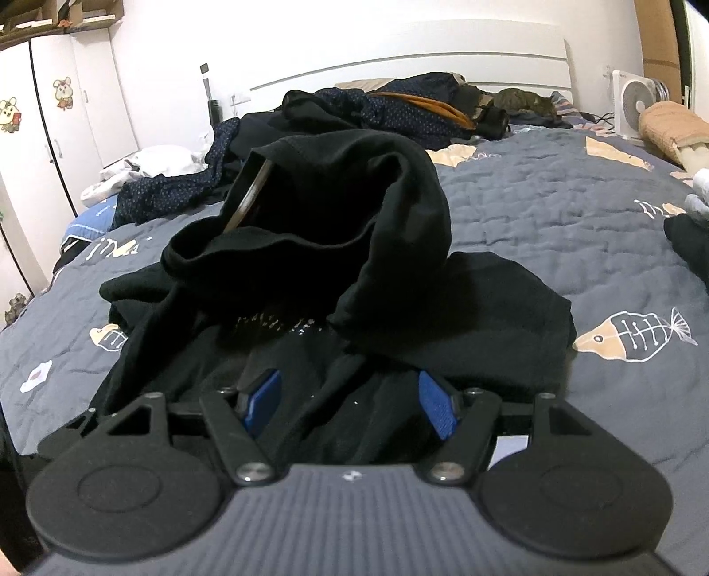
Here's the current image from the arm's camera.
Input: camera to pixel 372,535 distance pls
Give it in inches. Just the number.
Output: 1.5
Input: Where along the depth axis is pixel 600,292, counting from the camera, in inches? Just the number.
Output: 9.6
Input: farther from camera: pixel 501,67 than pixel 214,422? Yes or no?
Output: yes
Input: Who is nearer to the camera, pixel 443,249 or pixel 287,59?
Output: pixel 443,249
